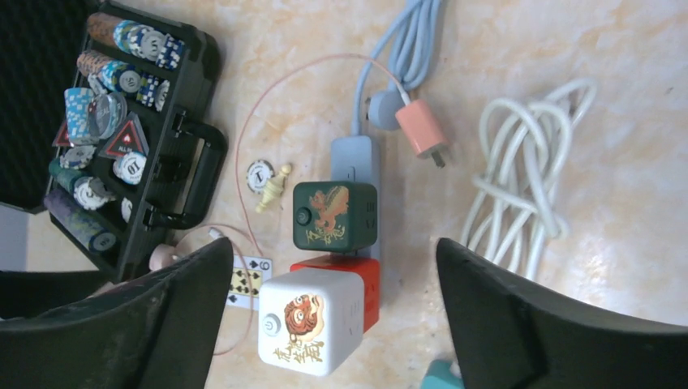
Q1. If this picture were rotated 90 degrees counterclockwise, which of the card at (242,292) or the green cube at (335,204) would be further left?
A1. the green cube

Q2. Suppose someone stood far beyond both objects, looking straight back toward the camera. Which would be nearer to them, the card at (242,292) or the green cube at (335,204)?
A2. the card

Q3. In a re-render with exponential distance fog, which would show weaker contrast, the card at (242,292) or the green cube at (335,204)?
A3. the card

